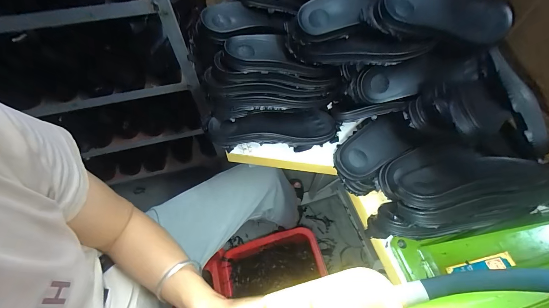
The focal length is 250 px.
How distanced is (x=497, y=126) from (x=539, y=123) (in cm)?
5.6

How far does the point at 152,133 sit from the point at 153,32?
1.143ft

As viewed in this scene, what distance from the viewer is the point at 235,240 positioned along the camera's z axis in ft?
3.769

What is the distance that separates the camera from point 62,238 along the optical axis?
0.769ft

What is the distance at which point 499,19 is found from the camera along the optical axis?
15.64 inches

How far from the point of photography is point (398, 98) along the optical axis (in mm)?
452

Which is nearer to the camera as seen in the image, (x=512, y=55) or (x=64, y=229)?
(x=64, y=229)

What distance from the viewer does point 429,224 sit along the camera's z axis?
13.21 inches

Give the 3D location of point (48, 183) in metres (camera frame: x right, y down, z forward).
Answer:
(-0.200, 0.026, 0.219)

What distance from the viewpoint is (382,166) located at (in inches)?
16.57

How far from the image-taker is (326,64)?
1.437ft

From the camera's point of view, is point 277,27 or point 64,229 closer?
point 64,229

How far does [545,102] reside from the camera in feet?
1.461

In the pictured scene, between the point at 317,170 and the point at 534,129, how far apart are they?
0.380 metres

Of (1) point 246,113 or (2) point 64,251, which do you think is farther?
(1) point 246,113

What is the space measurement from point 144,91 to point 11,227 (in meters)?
0.644

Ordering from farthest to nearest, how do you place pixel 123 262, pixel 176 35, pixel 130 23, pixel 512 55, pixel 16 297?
pixel 130 23
pixel 176 35
pixel 512 55
pixel 123 262
pixel 16 297

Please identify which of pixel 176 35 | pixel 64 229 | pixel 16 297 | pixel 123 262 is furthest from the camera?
pixel 176 35

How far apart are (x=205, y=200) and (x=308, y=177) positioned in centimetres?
78.2

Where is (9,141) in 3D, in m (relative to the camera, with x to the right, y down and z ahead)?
(-0.201, -0.010, 0.189)

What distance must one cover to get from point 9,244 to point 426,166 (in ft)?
1.704

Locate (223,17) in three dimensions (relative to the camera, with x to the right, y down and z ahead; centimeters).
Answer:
(-9.4, -25.1, 45.6)

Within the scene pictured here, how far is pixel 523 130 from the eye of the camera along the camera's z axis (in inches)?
16.90
